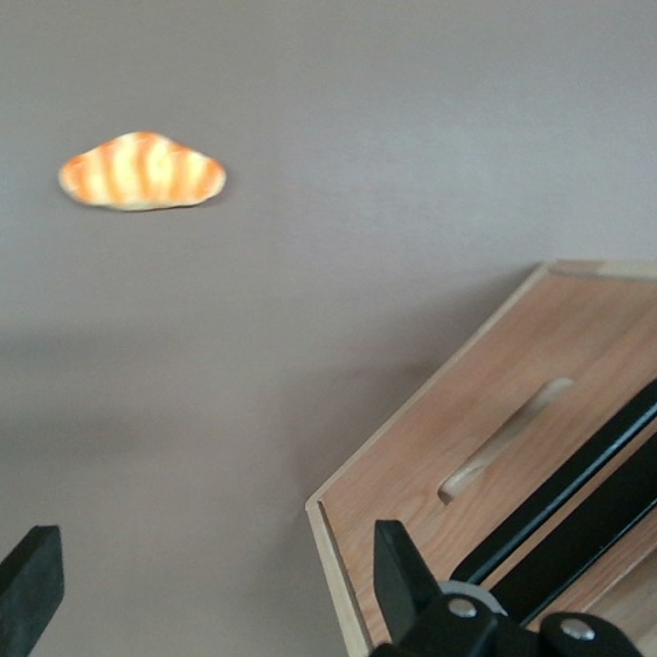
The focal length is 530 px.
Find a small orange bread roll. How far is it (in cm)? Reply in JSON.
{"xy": [138, 170], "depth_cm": 44.3}
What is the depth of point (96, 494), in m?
0.511
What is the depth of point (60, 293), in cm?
48.1
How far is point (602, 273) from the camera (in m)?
0.415
